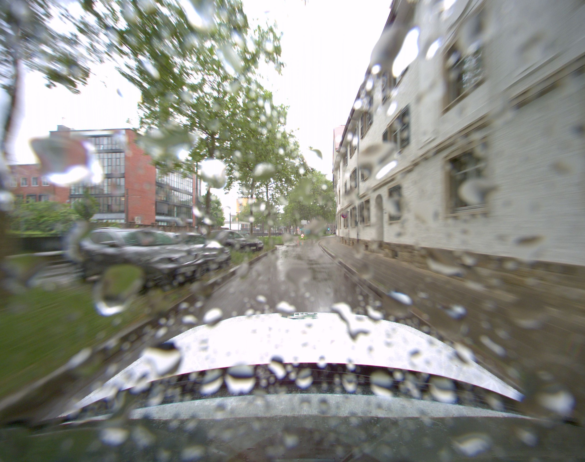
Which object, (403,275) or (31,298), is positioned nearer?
(31,298)

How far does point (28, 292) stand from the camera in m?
3.74

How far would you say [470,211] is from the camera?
530 cm

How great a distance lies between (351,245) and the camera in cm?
1855

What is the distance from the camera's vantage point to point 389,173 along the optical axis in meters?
10.5

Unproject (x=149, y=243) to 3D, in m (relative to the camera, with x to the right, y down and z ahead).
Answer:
(-3.50, 0.32, 5.20)

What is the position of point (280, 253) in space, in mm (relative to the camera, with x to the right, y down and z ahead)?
(-1081, 1539, 14508)

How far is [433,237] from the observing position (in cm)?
680

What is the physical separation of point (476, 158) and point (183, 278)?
7906mm

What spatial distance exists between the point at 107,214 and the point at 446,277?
148 ft

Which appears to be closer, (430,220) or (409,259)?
(430,220)

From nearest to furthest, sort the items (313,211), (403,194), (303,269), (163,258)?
(163,258) < (303,269) < (403,194) < (313,211)

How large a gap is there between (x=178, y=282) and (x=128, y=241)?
61.8 inches

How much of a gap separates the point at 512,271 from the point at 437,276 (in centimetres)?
184

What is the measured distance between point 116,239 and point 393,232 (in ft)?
33.0

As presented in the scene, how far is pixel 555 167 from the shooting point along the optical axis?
3.58 m

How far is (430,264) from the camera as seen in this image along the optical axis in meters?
6.87

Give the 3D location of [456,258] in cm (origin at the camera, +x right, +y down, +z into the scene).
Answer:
(421, 75, 575)

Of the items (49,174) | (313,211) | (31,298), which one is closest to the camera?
(31,298)

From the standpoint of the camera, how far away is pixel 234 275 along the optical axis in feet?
22.8

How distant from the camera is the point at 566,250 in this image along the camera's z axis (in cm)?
346

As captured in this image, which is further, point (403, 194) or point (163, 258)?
point (403, 194)

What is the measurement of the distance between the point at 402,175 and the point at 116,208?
45.4m
